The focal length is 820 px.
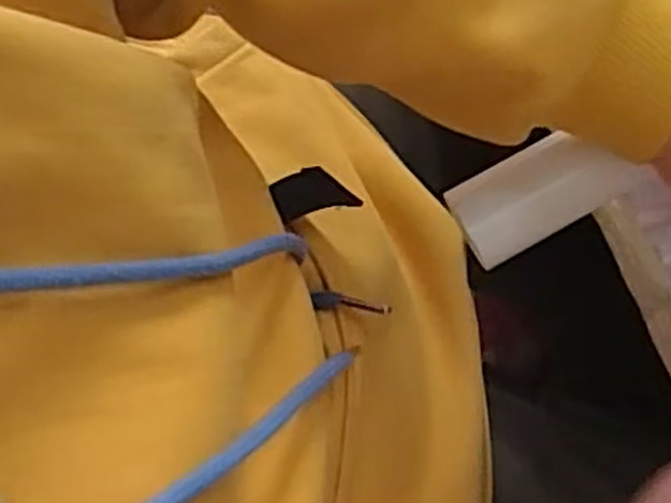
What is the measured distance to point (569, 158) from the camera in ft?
1.111

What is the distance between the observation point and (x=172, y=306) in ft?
0.793

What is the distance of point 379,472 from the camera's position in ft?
1.253

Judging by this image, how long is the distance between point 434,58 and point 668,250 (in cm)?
15.6

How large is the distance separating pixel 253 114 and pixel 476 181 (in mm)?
116

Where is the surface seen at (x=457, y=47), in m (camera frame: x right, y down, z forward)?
(0.040, -0.067, 0.267)

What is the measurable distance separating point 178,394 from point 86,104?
77 millimetres

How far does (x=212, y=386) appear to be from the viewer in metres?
0.240

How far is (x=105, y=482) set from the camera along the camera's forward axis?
0.216m

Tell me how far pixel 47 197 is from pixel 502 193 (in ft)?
0.623

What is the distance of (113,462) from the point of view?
0.715 feet

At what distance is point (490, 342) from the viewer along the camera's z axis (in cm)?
60.0

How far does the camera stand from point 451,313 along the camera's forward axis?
41.2 centimetres

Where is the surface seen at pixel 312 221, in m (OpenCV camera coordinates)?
(-0.008, -0.013, 0.361)

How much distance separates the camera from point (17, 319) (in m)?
0.211

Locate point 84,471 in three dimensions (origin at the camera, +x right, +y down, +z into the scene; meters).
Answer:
(-0.057, 0.052, 0.214)
